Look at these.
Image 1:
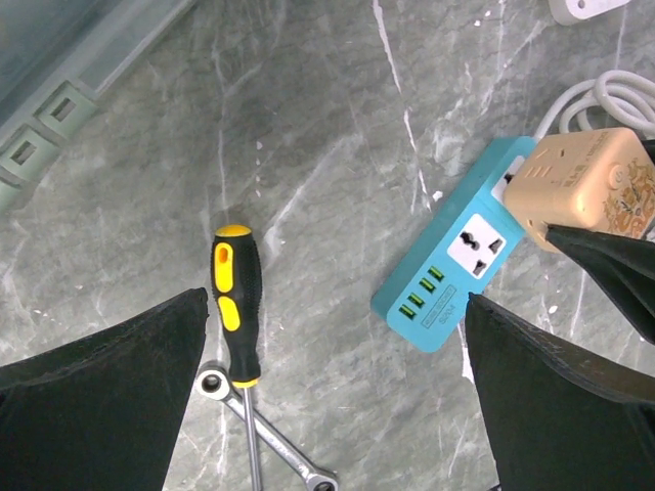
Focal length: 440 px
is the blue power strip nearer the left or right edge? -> Right
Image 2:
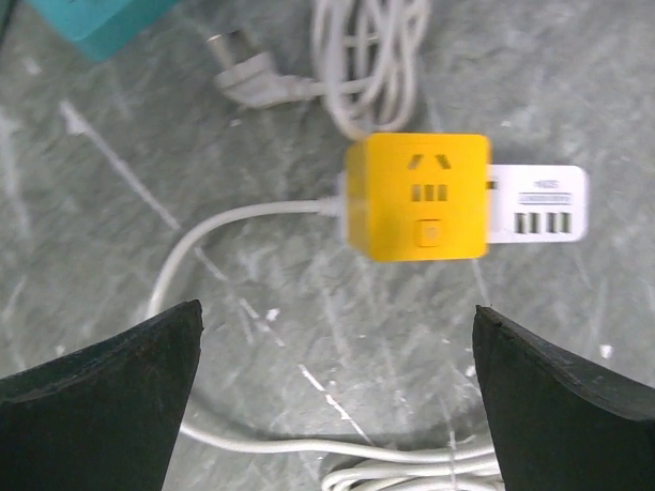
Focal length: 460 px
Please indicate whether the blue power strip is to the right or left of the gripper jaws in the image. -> Left
